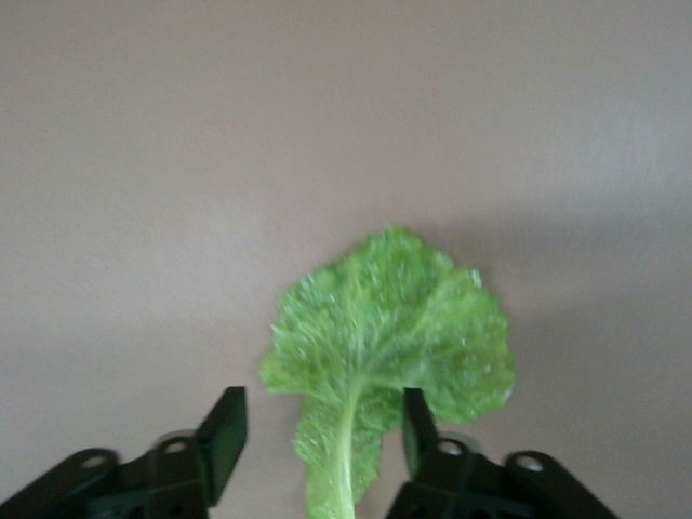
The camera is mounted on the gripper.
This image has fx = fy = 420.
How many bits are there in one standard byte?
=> Eight bits
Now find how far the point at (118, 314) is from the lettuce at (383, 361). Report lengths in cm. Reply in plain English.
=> approx 15.7 cm
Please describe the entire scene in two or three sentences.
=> A single crinkled green leaf with a pale stem lies on a plain, pinkish-beige surface. Two black gripper fingers with visible round fasteners extend from the bottom of the frame, one on the left of the stem and one on its right. The rest of the surface is bare apart from soft shadows and faint reflections.
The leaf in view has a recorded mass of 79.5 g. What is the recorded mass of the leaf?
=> 79.5 g
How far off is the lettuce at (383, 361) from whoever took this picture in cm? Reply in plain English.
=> About 22.1 cm.
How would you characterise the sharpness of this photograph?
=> Soft and slightly blurred
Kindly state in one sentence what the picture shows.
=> The picture shows a green lettuce leaf on a plain beige surface, with the black fingers of a gripper on either side of its stem.
